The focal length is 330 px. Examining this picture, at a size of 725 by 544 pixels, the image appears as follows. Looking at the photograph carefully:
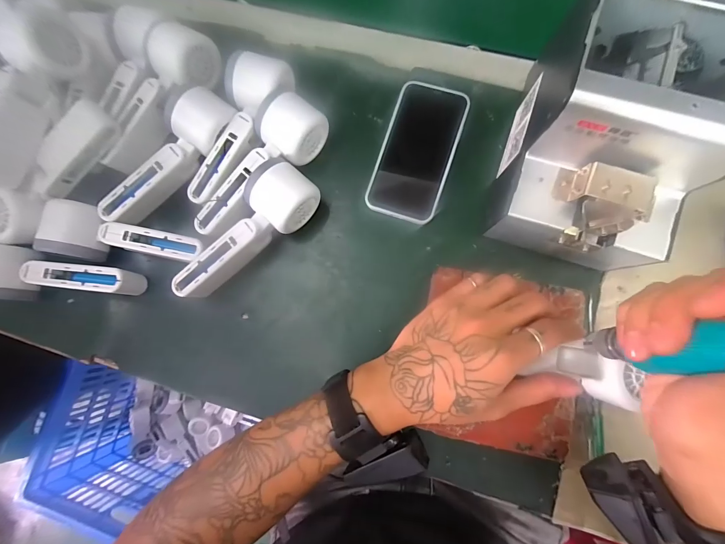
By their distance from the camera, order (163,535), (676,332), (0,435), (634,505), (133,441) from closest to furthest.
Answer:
1. (676,332)
2. (634,505)
3. (163,535)
4. (0,435)
5. (133,441)

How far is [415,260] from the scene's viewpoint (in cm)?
34.5

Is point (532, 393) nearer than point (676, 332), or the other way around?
point (676, 332)

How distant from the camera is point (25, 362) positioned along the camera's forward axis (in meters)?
0.569

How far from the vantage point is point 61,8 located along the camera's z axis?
1.009 feet

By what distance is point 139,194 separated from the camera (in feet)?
1.076

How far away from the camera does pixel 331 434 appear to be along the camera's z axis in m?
0.255

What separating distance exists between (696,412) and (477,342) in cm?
11.2

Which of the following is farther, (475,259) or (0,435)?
(0,435)

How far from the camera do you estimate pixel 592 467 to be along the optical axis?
23.4 centimetres

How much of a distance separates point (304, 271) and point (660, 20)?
332 mm

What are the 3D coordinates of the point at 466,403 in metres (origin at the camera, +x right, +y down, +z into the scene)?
(0.074, 0.093, 0.237)

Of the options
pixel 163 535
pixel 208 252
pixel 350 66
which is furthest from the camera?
pixel 350 66

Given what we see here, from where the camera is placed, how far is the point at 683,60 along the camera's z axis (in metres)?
0.248

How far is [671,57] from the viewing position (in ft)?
0.721

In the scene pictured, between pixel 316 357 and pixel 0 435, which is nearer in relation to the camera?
pixel 316 357

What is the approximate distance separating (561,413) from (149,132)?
479 millimetres

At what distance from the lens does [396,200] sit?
0.347 meters

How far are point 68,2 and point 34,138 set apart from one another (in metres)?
0.133

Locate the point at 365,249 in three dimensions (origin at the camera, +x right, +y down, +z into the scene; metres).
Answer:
(0.004, -0.024, 0.346)

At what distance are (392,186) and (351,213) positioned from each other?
0.165ft

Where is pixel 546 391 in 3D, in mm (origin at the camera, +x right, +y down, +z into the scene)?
(137, 89, 247)

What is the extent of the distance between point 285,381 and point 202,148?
0.817ft
